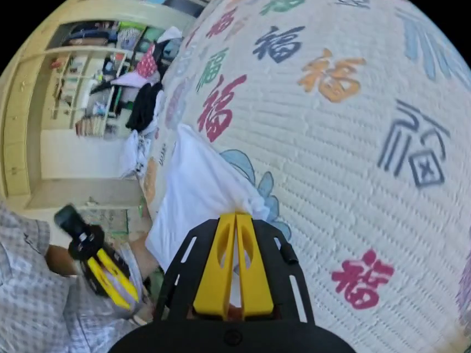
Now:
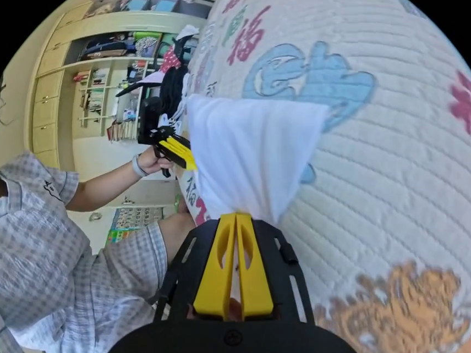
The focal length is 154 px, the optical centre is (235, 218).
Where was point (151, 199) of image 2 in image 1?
[115, 200]
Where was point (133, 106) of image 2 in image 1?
[104, 100]
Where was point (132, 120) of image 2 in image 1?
[102, 116]
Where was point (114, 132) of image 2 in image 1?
[83, 127]
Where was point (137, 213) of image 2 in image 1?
[101, 214]
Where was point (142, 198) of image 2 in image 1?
[106, 198]
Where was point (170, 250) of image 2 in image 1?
[142, 269]
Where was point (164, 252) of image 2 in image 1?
[137, 271]
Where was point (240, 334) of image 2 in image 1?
on the gripper
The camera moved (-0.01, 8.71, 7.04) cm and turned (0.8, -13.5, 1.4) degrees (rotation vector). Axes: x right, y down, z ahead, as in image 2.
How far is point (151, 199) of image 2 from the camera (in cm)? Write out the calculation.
Match in image 1: (115, 200)
Lens distortion: too large to triangulate
Depth by eye: about 203.5 cm
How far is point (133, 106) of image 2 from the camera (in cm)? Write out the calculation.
Match in image 1: (104, 100)
Lens distortion: too large to triangulate
Depth by eye: about 148.6 cm
